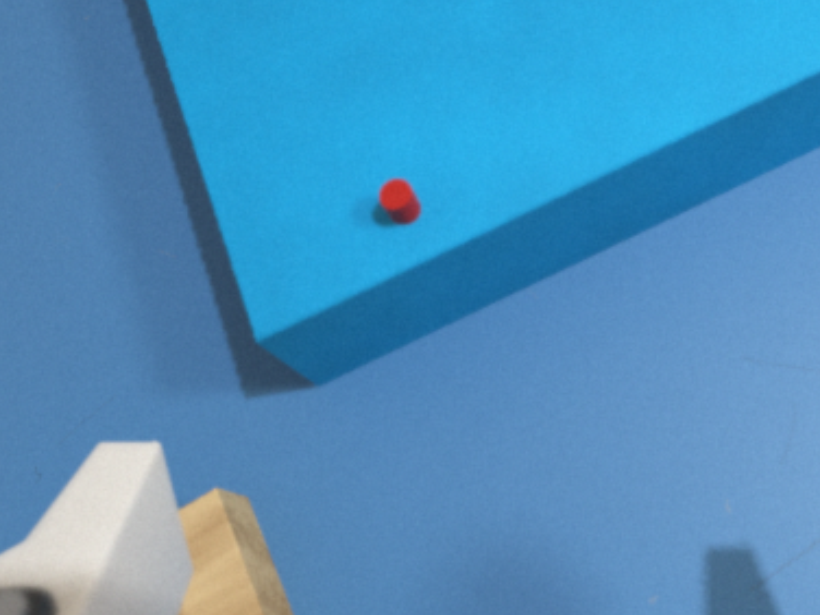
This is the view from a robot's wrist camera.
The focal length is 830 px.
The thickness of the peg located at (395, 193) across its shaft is 6 mm.
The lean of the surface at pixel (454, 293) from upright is 0°.
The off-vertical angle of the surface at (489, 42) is 90°.
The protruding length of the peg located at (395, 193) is 7 mm.
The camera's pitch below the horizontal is 65°.
